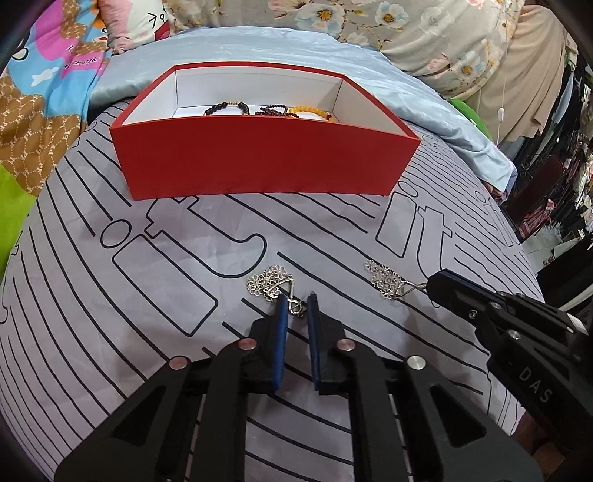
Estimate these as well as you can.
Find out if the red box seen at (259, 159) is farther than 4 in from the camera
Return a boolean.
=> true
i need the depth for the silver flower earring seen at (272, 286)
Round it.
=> 5 in
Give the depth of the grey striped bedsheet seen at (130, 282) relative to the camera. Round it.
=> 4 in
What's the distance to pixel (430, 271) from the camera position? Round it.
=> 7 in
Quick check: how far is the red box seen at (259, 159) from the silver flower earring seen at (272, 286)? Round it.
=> 3 in
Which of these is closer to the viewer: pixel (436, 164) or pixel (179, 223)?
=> pixel (179, 223)
